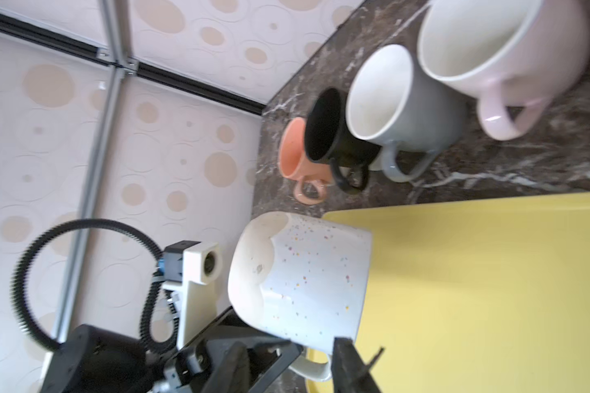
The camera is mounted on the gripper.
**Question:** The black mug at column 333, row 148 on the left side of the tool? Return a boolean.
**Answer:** False

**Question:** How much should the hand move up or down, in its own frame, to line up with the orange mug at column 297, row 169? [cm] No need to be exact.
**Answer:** It's 6 cm down in the gripper's frame.

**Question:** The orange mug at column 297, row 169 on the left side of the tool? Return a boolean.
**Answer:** False

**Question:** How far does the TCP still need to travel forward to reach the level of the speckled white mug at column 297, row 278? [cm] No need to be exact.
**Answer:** 8 cm more.

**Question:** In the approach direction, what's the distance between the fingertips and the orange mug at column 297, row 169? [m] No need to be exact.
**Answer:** 0.31 m more.

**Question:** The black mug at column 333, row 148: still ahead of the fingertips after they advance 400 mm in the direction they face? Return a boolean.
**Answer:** False

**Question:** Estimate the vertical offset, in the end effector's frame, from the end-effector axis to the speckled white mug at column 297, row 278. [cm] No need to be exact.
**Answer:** Shift 4 cm down.

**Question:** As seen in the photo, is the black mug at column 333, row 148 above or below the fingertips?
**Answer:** In the photo, the black mug at column 333, row 148 is above the fingertips.

